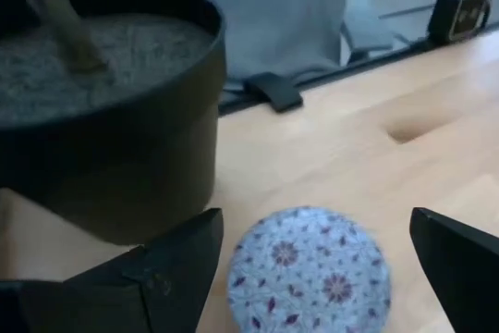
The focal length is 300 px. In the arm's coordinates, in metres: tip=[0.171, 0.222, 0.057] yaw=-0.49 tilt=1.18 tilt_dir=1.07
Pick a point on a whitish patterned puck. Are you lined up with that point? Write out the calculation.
Whitish patterned puck: at (307, 268)
Going straight down, the gripper lands at: (312, 256)
Offset right in the image ≈ -0.003 m
Offset up in the image ≈ -0.005 m
Image right, in the arm's axes = (cos(yaw), sin(yaw)) = (cos(-0.49), sin(-0.49)) = (0.882, -0.471)
Image up, in the arm's axes = (-sin(yaw), cos(yaw)) = (0.471, 0.882)
Move = offset right * image right + offset up * image up = -0.003 * (0.882, -0.471) + (-0.005) * (0.471, 0.882) = (-0.005, -0.003) m
Target = tip + move = (0.171, 0.222) + (-0.005, -0.003) = (0.166, 0.219) m
Distance to move = sqrt((-0.005)^2 + (-0.003)^2) = 0.006 m
Lined up (within 0.02 m)? 0.006 < 0.02, so yes
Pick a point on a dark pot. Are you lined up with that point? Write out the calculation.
Dark pot: at (101, 120)
Going straight down, the gripper lands at: (312, 256)
Offset right in the image ≈ -0.072 m
Offset up in the image ≈ 0.016 m
Image right, in the arm's axes = (cos(yaw), sin(yaw)) = (cos(-0.49), sin(-0.49)) = (0.882, -0.471)
Image up, in the arm's axes = (-sin(yaw), cos(yaw)) = (0.471, 0.882)
Move = offset right * image right + offset up * image up = -0.072 * (0.882, -0.471) + 0.016 * (0.471, 0.882) = (-0.056, 0.048) m
Target = tip + move = (0.171, 0.222) + (-0.056, 0.048) = (0.115, 0.270) m
Distance to move = sqrt((-0.056)^2 + 0.048^2) = 0.074 m
Lined up (within 0.02 m)? 0.074 >= 0.02, so no
